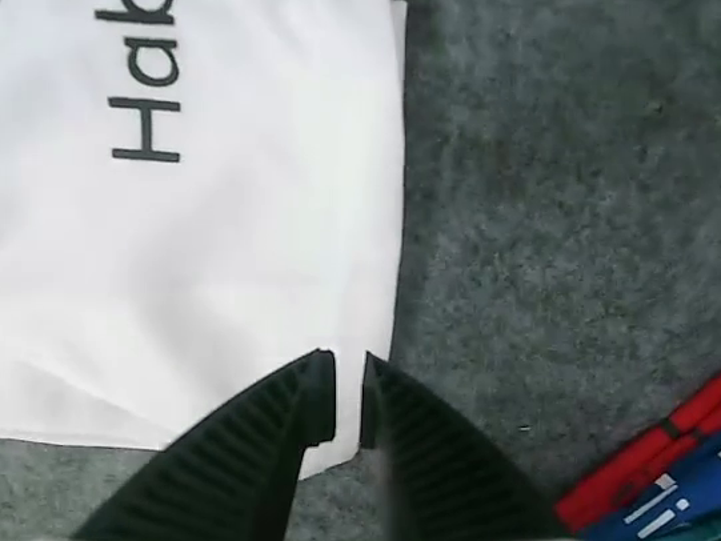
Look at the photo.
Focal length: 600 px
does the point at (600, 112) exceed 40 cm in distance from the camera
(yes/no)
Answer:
No
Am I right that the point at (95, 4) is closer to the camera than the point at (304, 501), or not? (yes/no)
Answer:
Yes
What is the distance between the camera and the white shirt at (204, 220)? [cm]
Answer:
17
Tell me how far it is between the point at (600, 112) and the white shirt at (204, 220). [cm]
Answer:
12
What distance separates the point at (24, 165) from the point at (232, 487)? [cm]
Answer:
12
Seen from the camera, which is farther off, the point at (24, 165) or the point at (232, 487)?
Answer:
point at (24, 165)
